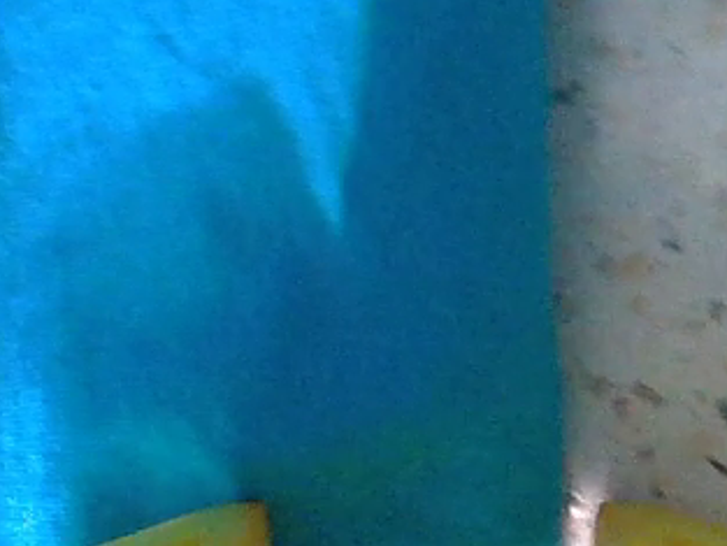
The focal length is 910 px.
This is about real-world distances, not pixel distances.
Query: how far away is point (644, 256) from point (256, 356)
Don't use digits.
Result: forty millimetres
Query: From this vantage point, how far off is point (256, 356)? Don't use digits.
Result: ninety-six millimetres
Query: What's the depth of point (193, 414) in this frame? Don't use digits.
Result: one hundred millimetres
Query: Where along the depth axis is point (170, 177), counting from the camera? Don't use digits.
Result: ninety-six millimetres
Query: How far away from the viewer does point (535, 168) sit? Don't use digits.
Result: eighty-three millimetres
